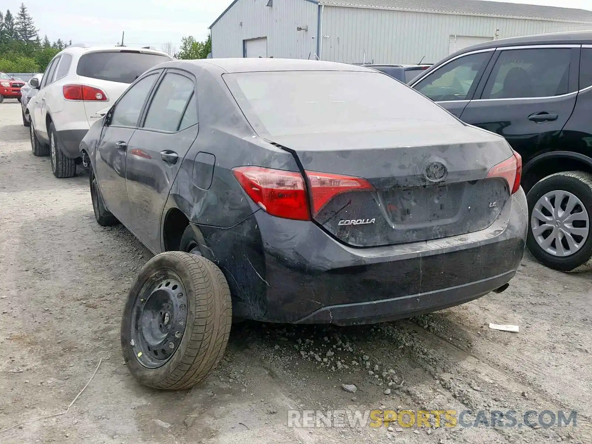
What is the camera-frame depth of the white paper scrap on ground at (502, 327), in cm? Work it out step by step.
Edge pixels: (488, 325), (519, 329)
Real span across the view: about 19.4 cm
Apparent span = sqrt((519 - 488)^2 + (329 - 325)^2) = 31 px
Focal length: about 560 px
Depth = focal length * real span / apparent span = 560 * 19.4 / 31 = 350.5 cm
